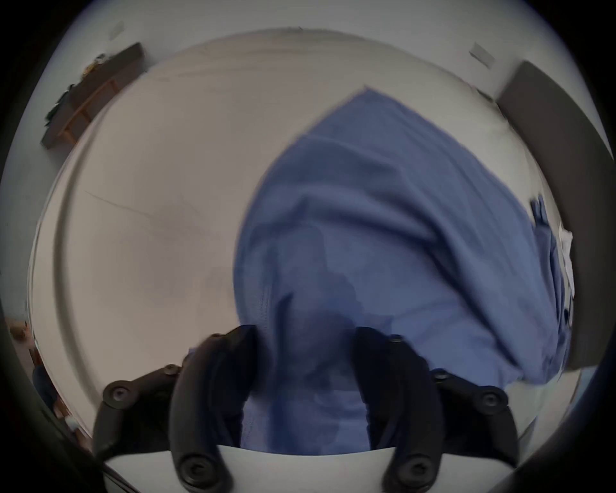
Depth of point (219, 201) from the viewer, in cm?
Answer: Estimated at 13 cm.
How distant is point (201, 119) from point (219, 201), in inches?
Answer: My estimate is 5 in.
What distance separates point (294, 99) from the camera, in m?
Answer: The depth is 0.17 m.
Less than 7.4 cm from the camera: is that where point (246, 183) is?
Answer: no
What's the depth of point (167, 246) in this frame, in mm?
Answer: Somewhere near 117 mm.
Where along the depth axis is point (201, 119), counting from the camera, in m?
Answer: About 0.16 m from the camera.
